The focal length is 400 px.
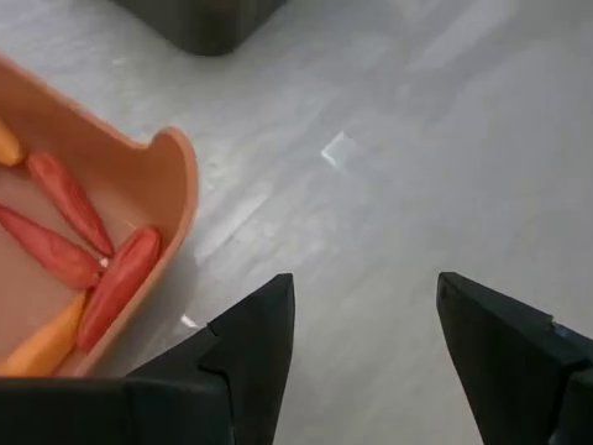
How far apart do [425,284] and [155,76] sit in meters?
0.191

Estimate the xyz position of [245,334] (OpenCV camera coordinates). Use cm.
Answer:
(-0.9, 2.0, 7.1)

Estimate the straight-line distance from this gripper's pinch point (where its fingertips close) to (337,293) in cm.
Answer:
10.5

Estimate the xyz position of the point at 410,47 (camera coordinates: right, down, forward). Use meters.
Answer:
(0.081, -0.124, 0.278)

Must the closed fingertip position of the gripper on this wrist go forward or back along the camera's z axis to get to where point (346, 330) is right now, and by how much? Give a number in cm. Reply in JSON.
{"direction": "forward", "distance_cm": 9.8}

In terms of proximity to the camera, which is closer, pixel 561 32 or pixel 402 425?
pixel 402 425

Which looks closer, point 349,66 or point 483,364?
point 483,364

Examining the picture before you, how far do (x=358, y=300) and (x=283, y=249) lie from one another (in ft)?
0.161

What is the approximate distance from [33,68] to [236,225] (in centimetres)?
12.9

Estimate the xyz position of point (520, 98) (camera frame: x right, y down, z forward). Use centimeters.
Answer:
(16.9, -9.4, 28.9)

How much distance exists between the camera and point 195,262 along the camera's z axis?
20.1 cm

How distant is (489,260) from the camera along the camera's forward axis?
0.239m

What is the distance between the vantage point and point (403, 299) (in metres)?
0.219

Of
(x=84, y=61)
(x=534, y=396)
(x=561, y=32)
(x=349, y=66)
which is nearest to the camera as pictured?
(x=534, y=396)

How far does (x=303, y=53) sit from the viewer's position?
0.833 ft

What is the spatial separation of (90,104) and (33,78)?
5.7cm

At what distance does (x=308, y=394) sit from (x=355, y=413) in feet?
0.085

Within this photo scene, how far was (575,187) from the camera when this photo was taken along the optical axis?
275mm

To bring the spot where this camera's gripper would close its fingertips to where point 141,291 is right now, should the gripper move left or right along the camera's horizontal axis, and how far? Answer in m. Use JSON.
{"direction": "left", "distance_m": 0.063}

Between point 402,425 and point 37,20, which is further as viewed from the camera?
point 37,20

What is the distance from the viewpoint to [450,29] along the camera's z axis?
0.293 metres

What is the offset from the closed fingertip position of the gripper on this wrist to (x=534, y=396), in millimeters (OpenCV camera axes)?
(20, 8, -47)

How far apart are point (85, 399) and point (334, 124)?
22.4cm

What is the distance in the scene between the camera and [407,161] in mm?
247

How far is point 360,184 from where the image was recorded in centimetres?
23.4

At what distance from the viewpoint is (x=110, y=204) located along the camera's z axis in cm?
19.4

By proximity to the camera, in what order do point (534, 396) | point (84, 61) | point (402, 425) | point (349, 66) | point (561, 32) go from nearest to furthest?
point (534, 396)
point (402, 425)
point (84, 61)
point (349, 66)
point (561, 32)
